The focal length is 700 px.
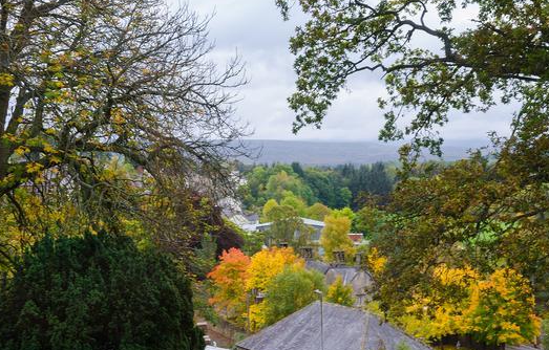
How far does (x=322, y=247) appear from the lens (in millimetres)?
67731

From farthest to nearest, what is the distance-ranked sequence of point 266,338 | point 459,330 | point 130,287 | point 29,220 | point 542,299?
point 459,330
point 266,338
point 29,220
point 542,299
point 130,287

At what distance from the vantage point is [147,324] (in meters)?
9.65

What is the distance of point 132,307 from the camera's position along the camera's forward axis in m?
9.76

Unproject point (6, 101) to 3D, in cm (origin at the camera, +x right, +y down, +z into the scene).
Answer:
(-442, -123, 1205)

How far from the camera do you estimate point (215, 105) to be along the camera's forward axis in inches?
501

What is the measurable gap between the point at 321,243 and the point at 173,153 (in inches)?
2190

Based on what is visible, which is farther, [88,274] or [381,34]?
[381,34]

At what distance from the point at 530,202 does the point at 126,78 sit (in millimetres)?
6974

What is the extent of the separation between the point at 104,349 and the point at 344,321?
21826 mm

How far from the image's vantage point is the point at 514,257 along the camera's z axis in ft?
34.4

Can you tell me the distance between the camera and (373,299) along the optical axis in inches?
469

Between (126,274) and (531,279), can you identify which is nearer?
(126,274)

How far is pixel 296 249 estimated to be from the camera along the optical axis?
63.0 metres

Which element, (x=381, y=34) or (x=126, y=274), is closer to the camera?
(x=126, y=274)

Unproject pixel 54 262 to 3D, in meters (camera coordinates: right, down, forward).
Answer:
(-3.10, 1.24, 10.18)

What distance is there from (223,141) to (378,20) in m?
3.56

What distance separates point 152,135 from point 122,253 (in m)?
2.56

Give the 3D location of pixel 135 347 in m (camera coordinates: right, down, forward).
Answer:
(-1.81, 2.28, 9.40)

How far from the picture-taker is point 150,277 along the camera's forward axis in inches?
399

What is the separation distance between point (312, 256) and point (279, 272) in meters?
20.0

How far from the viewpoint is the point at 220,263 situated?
48.5 meters

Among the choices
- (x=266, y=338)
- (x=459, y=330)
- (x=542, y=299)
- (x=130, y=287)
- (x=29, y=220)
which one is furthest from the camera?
(x=459, y=330)
